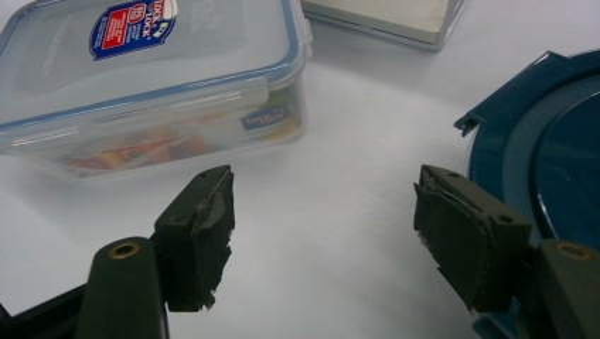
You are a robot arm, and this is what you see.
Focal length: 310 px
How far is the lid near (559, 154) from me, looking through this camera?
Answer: around 11.2 centimetres
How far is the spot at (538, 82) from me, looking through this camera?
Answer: around 12.6 centimetres
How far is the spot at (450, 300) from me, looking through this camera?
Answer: around 15.3 centimetres
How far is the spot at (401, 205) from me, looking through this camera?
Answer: around 17.9 centimetres
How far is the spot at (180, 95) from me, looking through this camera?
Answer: around 15.4 centimetres
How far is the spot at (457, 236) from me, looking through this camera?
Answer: around 7.8 centimetres
